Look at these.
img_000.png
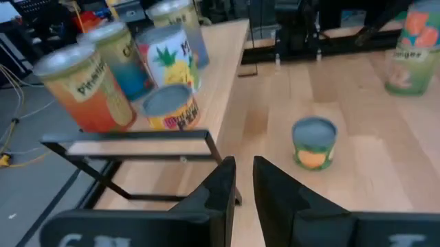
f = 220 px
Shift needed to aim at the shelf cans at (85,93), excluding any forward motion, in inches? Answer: Left 6.2 inches, then up 0.3 inches.
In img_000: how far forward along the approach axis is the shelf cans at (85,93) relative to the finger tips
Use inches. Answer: 5.6 inches.
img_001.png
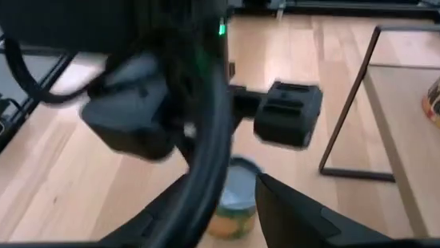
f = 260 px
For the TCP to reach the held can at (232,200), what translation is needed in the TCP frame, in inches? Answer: Right 0.7 inches, then down 3.2 inches, then forward 4.6 inches.
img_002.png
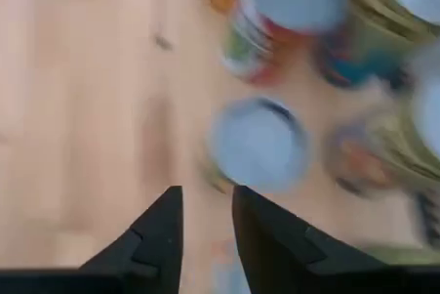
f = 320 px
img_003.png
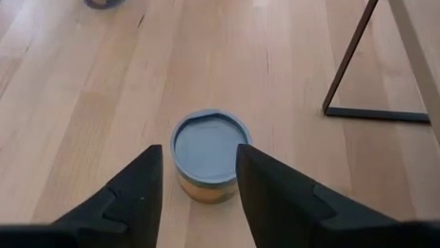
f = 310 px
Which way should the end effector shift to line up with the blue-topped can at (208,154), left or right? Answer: Right.
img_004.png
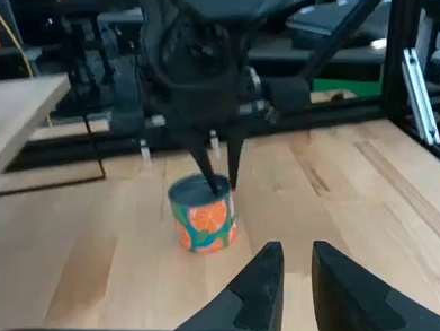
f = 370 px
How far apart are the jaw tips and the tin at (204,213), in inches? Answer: 9.6 inches.
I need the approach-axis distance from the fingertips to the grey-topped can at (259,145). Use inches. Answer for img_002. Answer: 4.1 inches.
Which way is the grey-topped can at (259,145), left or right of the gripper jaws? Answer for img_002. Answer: Right.
